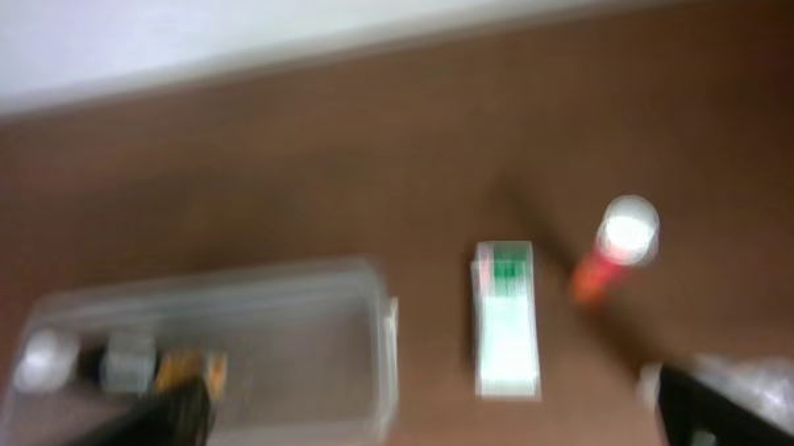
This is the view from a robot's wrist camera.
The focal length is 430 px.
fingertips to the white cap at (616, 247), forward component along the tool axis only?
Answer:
18.6 centimeters
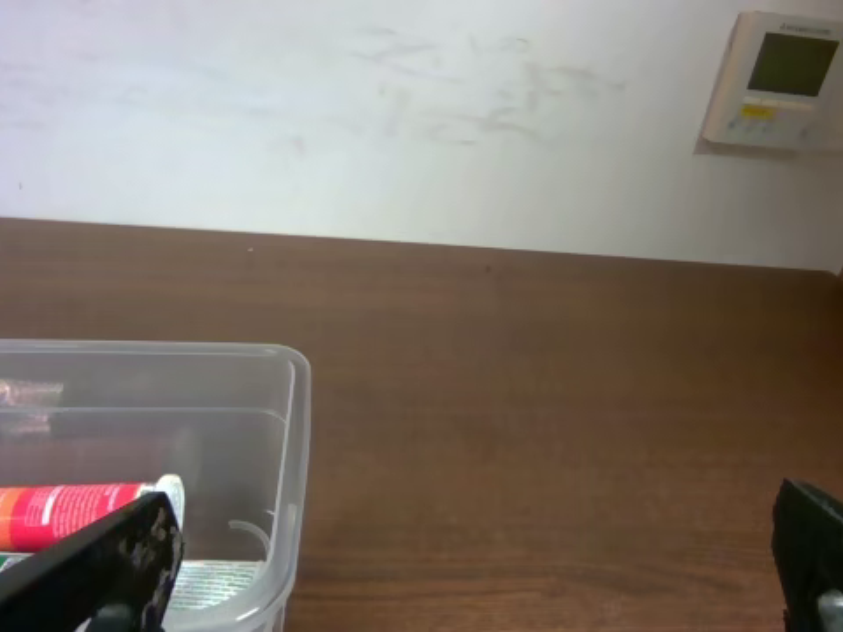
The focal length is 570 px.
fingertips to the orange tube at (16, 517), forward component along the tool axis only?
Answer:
11.4 centimeters
